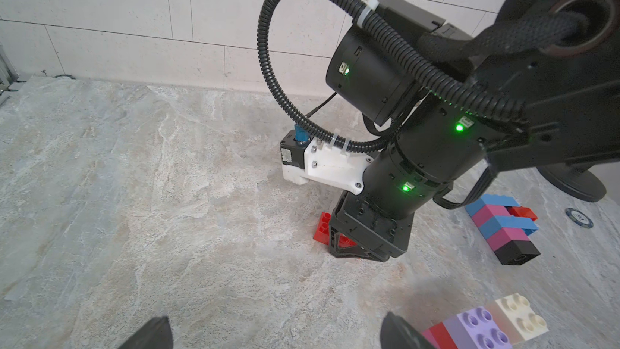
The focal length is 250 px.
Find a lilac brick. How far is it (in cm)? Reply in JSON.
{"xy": [480, 339], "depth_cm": 20.0}
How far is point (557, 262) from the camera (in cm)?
35.2
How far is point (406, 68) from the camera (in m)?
0.16
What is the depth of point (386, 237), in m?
0.23
